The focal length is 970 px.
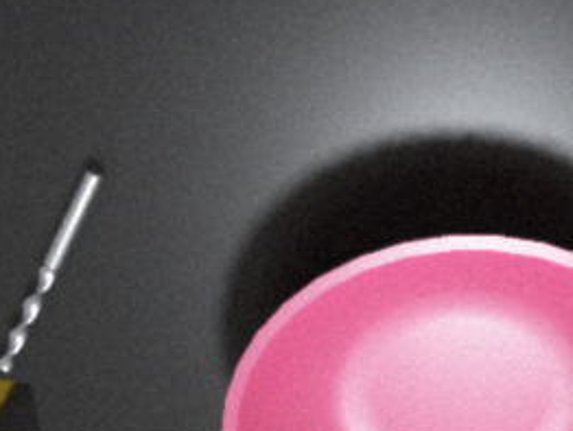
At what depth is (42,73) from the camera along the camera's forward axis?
208 mm

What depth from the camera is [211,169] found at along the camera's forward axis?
0.214 m

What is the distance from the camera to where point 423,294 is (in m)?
0.217

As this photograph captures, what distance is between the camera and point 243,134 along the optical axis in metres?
0.209

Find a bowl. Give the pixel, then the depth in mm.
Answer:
(466, 427), 234 mm

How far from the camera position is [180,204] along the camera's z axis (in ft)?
0.716

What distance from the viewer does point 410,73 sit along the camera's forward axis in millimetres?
198
